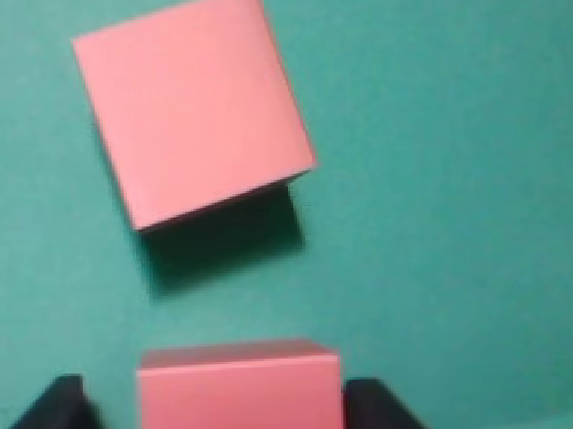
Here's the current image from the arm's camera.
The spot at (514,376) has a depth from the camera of 14.4 cm.
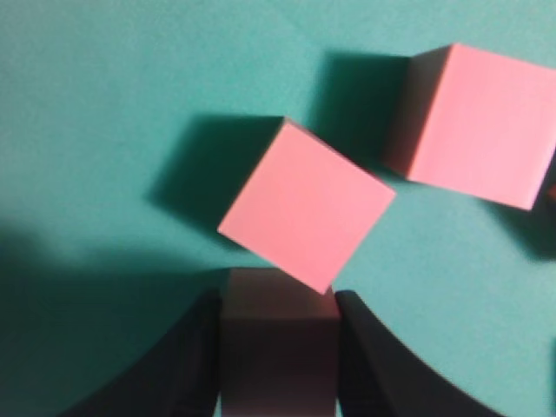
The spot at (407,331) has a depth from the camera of 13.8 cm.
